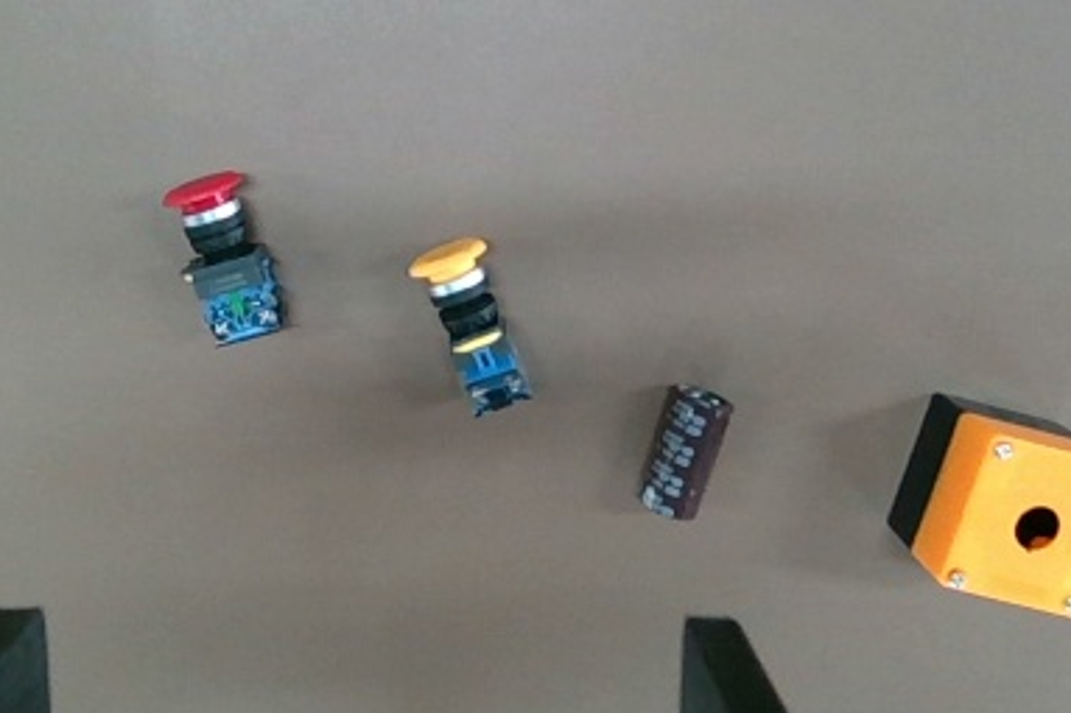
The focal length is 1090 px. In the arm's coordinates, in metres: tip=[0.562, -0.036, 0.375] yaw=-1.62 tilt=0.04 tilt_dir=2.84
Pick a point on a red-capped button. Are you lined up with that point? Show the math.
Red-capped button: at (219, 188)
Spot straight below the gripper: (423, 260)
Gap right in the image: about -0.094 m
Gap up in the image: about 0.035 m
Image right, in the arm's axes = (cos(yaw), sin(yaw)) = (cos(-1.62), sin(-1.62)) = (-0.049, -0.999)
Image up, in the arm's axes = (-sin(yaw), cos(yaw)) = (0.999, -0.049)
Move = gap right * image right + gap up * image up = -0.094 * (-0.049, -0.999) + 0.035 * (0.999, -0.049) = (0.040, 0.092) m
New position = tip + move = (0.562, -0.036) + (0.040, 0.092) = (0.602, 0.056) m
Distance to move = sqrt(0.040^2 + 0.092^2) = 0.100 m
Lined up (within 0.02 m)? 0.100 >= 0.02, so no
